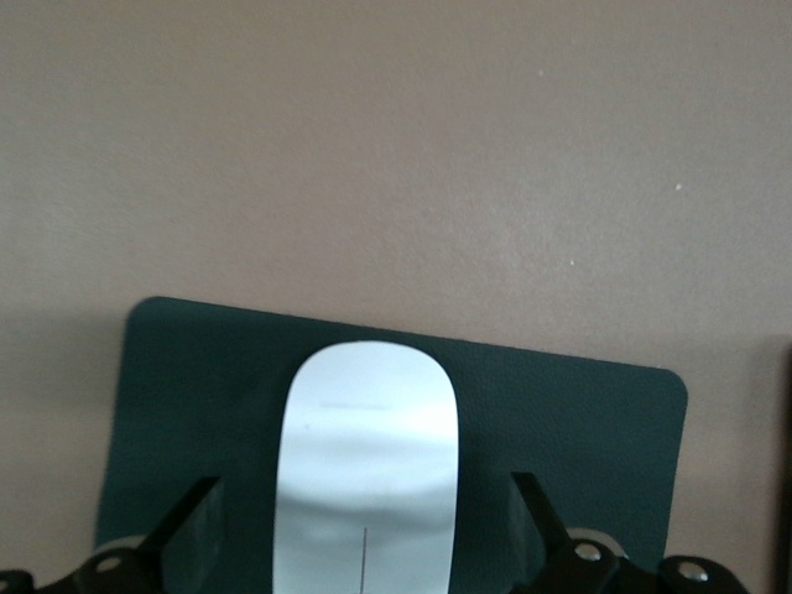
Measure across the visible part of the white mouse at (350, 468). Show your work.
True size ≈ 6.1 cm
Opposite edges: (278, 466), (458, 471)
Apparent size = √((458 − 278)² + (471 − 466)²) = 180 px
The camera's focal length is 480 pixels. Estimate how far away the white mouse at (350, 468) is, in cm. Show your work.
Distance = focal length × true size / apparent size = 480 × 6.1 / 180 = 16.3 cm
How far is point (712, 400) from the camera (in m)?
0.177
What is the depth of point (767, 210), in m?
0.176
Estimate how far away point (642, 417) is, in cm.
17.6
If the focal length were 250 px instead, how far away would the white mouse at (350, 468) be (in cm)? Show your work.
Distance = focal length × true size / apparent size = 250 × 6.1 / 180 = 8.5 cm
